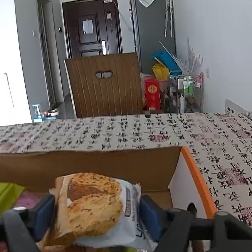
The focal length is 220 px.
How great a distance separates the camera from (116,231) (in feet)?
0.356

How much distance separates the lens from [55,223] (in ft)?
0.354

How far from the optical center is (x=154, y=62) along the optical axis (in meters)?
2.850

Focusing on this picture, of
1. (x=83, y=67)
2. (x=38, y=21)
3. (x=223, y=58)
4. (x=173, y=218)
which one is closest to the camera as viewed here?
(x=173, y=218)

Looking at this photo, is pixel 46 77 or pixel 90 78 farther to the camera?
pixel 46 77

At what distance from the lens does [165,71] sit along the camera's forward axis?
2.539m

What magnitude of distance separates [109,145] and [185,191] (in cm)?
24.4

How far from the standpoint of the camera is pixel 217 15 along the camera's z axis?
54.10 inches

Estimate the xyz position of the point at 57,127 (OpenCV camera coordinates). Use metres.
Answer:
(-0.184, 0.004, 0.572)

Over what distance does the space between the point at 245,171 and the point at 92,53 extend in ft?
14.991

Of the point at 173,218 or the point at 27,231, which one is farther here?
the point at 173,218

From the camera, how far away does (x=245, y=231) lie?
6.9 cm

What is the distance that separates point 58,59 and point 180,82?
2.688 meters

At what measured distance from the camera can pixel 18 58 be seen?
7.879 ft

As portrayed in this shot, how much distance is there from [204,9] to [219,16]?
12.38 inches

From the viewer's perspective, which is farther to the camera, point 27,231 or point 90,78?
point 90,78

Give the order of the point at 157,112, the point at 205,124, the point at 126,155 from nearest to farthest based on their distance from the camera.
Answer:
the point at 126,155
the point at 205,124
the point at 157,112

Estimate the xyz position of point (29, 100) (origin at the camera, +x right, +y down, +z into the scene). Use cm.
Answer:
(-125.0, -35.4, 265.2)

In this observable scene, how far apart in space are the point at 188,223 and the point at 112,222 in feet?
0.151

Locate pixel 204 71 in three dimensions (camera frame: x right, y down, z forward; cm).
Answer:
(71.8, -49.5, 185.8)

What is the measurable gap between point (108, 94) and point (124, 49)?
3.645 metres

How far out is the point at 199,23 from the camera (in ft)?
5.911

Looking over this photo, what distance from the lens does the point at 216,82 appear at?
160.4cm
